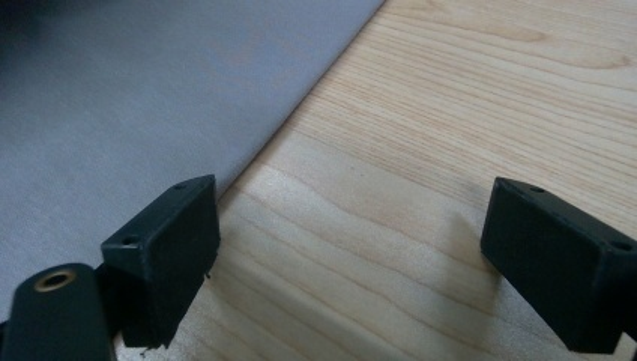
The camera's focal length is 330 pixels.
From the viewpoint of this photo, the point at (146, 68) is 14 cm away.
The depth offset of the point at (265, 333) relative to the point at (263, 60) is -5 cm.
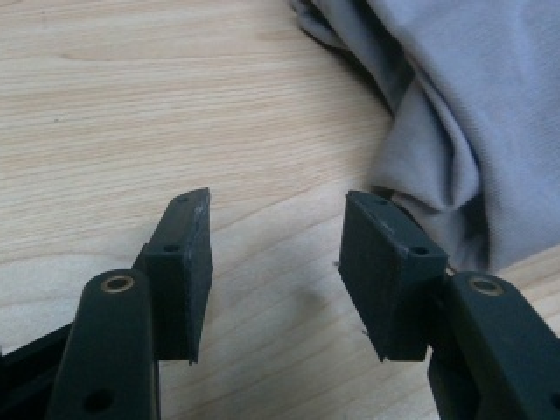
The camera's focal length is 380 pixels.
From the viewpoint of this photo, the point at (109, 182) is 13 cm away.
